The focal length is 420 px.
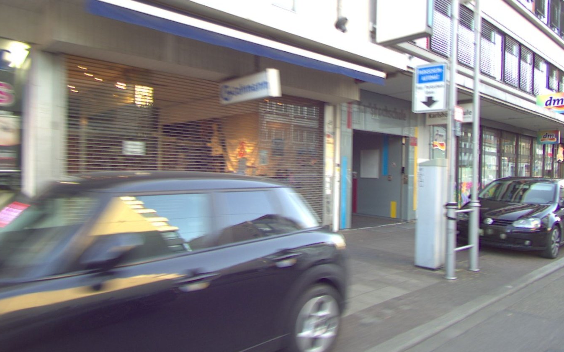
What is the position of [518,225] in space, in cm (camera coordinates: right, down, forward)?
(425, 87, 806)

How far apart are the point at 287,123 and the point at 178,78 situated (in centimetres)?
238

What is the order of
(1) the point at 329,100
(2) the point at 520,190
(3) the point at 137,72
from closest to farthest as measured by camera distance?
(3) the point at 137,72
(1) the point at 329,100
(2) the point at 520,190

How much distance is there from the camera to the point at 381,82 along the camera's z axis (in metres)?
10.1

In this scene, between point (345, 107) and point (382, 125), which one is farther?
point (382, 125)

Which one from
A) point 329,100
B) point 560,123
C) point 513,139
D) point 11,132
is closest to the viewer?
point 11,132

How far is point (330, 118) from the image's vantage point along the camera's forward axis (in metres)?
9.81

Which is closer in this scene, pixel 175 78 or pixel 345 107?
pixel 175 78

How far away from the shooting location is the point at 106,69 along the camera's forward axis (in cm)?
599

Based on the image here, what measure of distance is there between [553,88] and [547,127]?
167 inches

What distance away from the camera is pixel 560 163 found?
2364cm

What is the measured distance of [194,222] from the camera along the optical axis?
13.2 feet

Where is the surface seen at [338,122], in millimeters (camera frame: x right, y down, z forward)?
(1294, -1213, 9933)

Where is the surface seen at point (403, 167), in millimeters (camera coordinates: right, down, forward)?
(3517, -240, 12596)

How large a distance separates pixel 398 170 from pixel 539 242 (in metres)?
5.04

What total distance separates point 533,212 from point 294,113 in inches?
206

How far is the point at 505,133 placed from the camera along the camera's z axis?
705 inches

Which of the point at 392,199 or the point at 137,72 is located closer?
the point at 137,72

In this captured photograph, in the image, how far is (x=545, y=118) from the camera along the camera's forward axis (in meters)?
17.4

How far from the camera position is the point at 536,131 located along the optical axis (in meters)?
20.2

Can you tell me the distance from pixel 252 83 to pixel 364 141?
24.8 ft

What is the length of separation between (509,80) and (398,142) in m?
7.97

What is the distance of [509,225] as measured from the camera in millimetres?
8134
